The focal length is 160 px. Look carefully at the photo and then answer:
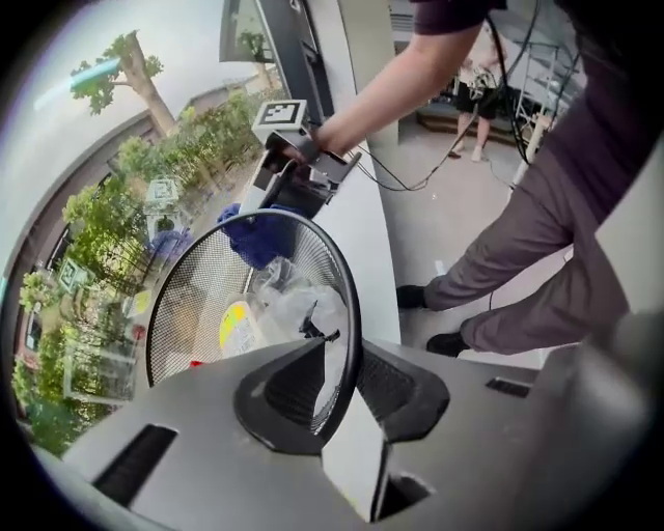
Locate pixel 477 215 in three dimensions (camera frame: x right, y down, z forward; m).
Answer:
(0.964, -0.333, 0.814)

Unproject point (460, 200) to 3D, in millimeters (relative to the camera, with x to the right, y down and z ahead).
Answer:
(894, -456, 897)

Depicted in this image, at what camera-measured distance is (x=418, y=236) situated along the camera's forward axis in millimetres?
832

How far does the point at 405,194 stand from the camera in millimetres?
1017

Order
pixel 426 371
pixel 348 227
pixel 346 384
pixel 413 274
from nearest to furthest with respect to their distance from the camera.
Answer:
1. pixel 426 371
2. pixel 346 384
3. pixel 348 227
4. pixel 413 274

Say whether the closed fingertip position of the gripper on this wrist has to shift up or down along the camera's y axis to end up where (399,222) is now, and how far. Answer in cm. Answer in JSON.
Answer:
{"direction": "up", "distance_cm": 31.3}

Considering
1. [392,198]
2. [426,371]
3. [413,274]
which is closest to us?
[426,371]

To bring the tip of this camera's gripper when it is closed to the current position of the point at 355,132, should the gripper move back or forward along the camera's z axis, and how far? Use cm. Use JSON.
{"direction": "forward", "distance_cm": 8.3}

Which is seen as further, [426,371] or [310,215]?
[310,215]

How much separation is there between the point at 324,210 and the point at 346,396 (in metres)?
0.515

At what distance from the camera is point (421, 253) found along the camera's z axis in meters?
0.782

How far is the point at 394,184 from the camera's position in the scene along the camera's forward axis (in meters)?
1.090

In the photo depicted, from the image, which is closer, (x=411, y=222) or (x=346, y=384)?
(x=346, y=384)

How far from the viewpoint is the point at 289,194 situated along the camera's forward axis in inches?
8.43

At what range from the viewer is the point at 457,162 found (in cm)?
111.0

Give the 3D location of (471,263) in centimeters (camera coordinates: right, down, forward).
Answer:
(34.7, -0.1, 32.4)

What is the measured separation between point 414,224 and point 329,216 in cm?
63.5

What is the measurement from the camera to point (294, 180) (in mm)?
202

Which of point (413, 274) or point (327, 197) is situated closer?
point (327, 197)

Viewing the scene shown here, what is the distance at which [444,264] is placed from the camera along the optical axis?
0.725m

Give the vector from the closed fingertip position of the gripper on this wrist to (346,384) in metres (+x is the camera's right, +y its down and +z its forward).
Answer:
(0.000, 0.027, -0.020)

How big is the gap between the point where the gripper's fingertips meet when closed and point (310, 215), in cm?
19.4

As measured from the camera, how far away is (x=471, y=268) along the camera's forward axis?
0.326 m

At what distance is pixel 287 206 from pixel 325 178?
6.9cm

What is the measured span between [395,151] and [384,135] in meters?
0.238

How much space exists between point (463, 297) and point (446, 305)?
0.318ft

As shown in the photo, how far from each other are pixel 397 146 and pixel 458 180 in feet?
2.584
